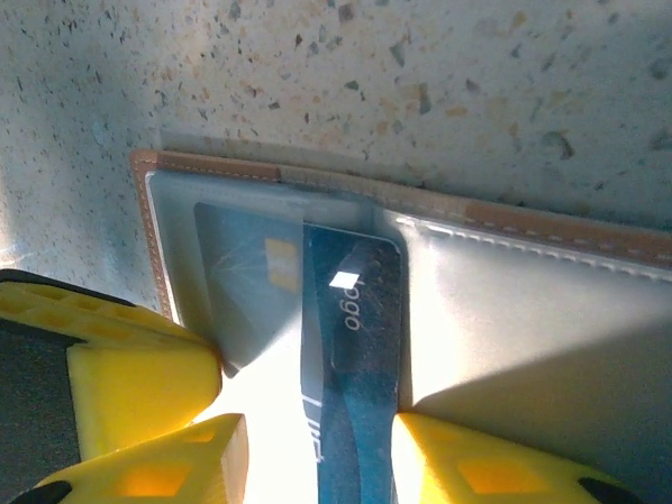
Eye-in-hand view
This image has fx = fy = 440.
Would a robot that believes the dark blue card at pixel x=352, y=357 is further right than the teal card at pixel x=251, y=280 in this view be mistaken?
a. yes b. no
=> b.
For an arm entering from the left edge of the camera's view, which of the teal card at pixel x=251, y=280 or the dark blue card at pixel x=352, y=357 is first in line?
a. the teal card b. the dark blue card
=> a.
